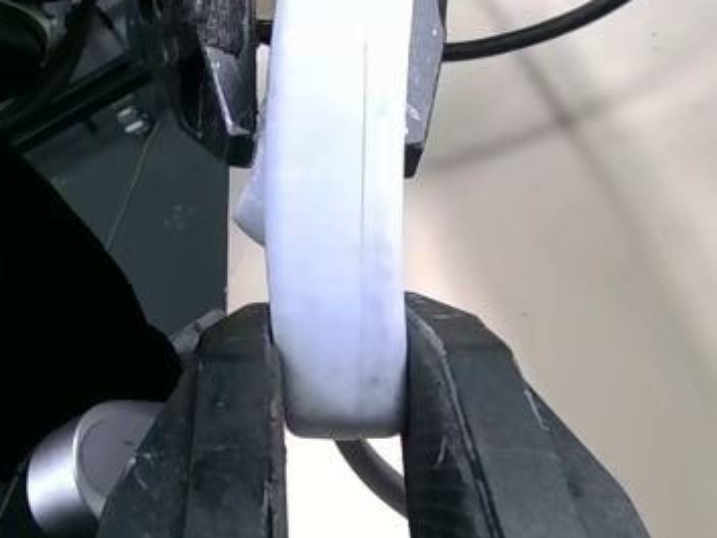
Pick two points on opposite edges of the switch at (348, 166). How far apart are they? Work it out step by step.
Real size ≈ 1.5 cm
Endpoints: (263, 163), (403, 168)
Size in the image = √((403 − 263)² + (168 − 163)²) = 140 px
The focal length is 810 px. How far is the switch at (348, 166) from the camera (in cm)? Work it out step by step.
Depth = focal length × real size ÷ size in the image = 810 × 1.5 ÷ 140 = 8.7 cm
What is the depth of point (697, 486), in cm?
18.1
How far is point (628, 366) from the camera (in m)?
0.205
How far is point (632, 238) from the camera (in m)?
0.226
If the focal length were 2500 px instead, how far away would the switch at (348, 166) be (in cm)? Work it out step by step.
Depth = focal length × real size ÷ size in the image = 2500 × 1.5 ÷ 140 = 26.8 cm
